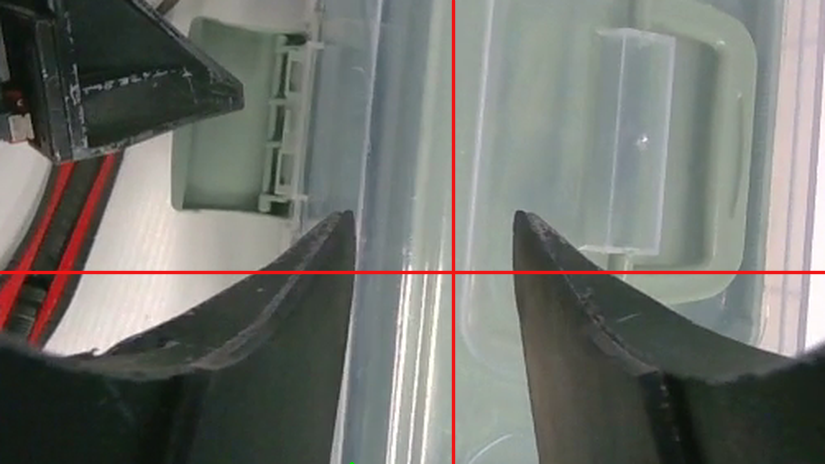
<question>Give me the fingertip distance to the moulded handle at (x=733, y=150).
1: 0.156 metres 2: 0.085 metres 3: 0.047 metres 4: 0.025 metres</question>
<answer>1</answer>
